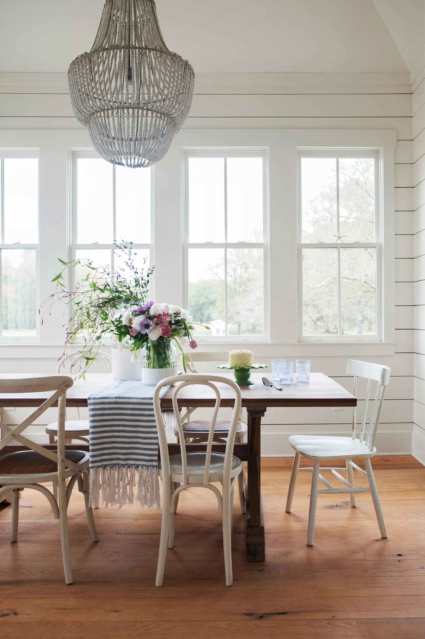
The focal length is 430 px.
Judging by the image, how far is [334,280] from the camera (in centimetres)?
350

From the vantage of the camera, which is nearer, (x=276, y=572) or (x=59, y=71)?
(x=276, y=572)

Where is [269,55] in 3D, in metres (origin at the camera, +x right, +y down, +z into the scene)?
(0.44, -2.05, 3.31)

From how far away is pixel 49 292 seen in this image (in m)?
3.43

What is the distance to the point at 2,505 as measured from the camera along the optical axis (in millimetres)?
2582

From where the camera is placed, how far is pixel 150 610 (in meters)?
1.63

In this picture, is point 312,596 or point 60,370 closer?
point 312,596

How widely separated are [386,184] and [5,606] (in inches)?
141

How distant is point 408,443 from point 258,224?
216 centimetres

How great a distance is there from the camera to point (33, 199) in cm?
353

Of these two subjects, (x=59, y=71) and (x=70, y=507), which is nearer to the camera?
(x=70, y=507)

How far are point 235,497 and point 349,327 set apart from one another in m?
1.65

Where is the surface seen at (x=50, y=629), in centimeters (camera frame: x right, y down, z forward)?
(-58, 111, 154)

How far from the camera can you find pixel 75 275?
11.4ft

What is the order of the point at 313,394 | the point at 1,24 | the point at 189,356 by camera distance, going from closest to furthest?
1. the point at 313,394
2. the point at 189,356
3. the point at 1,24

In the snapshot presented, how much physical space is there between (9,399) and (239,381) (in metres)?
1.13

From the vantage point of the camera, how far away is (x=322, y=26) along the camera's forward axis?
310cm

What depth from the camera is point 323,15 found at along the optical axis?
301 centimetres

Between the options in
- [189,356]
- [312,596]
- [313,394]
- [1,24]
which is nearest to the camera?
[312,596]

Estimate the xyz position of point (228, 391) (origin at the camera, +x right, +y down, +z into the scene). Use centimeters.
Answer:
(8, 35, 208)

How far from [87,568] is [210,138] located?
9.87 ft

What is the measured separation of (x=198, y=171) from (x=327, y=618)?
307cm

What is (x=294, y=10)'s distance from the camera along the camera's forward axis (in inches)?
117
